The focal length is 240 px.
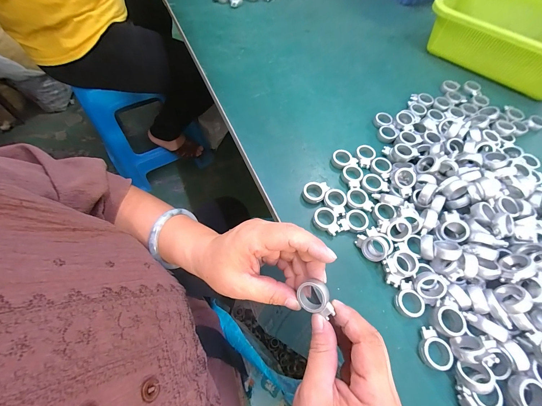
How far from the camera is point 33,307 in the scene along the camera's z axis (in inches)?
5.56

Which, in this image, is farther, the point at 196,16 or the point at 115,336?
the point at 196,16

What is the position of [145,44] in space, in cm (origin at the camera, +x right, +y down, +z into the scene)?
(-34.3, -43.3, 66.3)

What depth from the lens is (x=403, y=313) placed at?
238 millimetres

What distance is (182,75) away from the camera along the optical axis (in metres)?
0.71

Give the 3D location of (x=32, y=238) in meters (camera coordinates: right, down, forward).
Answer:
(-0.161, 0.024, 0.164)

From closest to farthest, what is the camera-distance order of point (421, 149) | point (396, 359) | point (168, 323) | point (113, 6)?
point (168, 323), point (396, 359), point (421, 149), point (113, 6)

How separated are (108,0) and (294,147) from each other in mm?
665

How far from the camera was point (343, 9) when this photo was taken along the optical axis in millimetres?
520

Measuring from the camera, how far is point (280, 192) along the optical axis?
30.4 centimetres

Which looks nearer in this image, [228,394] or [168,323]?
[168,323]

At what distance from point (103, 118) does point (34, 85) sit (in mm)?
698

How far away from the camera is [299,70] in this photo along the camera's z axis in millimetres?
416

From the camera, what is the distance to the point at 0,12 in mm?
515

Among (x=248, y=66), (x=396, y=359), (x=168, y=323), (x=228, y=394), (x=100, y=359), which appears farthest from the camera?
(x=248, y=66)

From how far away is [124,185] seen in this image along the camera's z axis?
0.29 m

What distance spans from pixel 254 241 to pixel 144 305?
3.91 inches

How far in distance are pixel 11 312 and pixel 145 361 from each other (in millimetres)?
83

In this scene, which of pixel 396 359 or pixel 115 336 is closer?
pixel 115 336

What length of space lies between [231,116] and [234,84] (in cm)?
7.0

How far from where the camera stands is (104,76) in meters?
0.68

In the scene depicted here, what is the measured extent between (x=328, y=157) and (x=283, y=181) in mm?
72

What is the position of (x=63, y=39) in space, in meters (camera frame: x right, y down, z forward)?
(-0.490, -0.388, 0.574)
